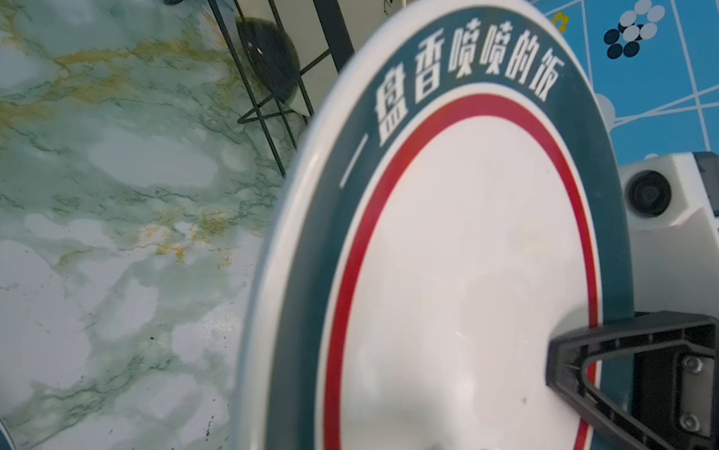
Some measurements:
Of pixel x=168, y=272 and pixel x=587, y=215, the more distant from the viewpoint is pixel x=168, y=272.
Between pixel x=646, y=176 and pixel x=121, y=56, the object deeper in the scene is pixel x=121, y=56.
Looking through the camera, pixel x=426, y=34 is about eight centimetres away.
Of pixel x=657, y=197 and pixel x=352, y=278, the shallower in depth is pixel x=352, y=278.
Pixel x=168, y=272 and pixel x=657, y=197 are twenty-nine centimetres apart.
